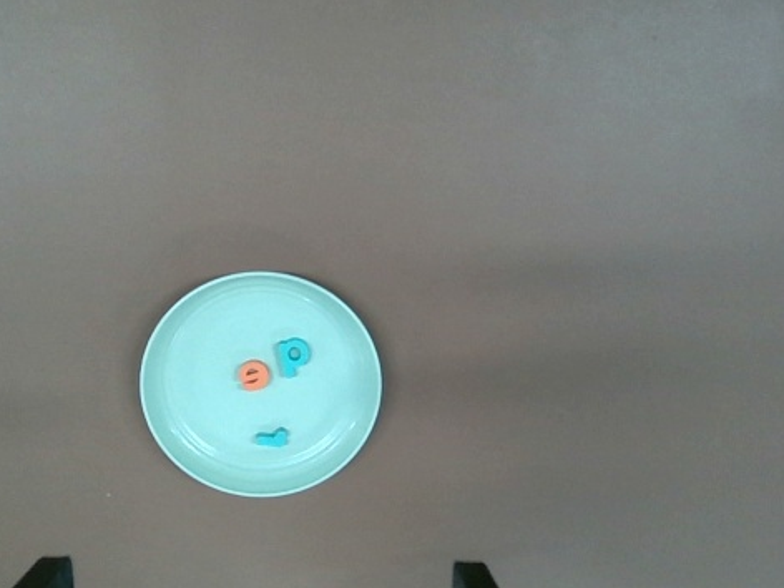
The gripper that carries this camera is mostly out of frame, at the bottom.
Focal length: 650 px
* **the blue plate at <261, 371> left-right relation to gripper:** left
